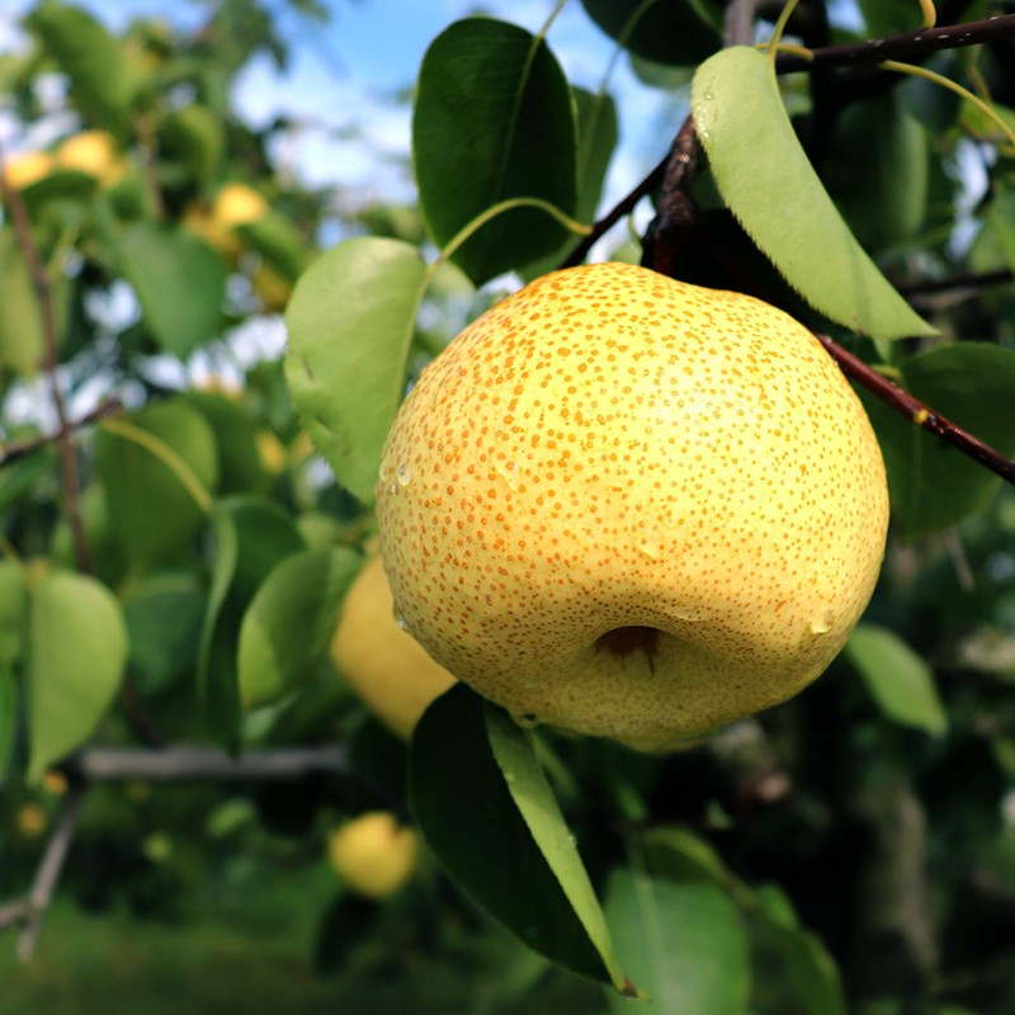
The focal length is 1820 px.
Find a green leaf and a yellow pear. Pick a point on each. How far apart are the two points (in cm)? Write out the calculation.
Green leaf: at (490, 834), depth ≈ 34.4 cm
Yellow pear: at (632, 504), depth ≈ 28.2 cm
Offset in the image plane ≈ 6.6 cm
Depth offset = 34.4 - 28.2 = 6.2 cm
Distance = √(offset in the image plane² + depth offset²) = √(6.6² + 6.2²) = 9.1 cm
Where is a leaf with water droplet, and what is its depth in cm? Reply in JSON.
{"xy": [788, 198], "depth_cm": 29.1}
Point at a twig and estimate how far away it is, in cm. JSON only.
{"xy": [206, 763], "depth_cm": 57.4}
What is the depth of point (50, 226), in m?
0.653
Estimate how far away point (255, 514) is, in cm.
44.7
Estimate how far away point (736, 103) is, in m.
0.294
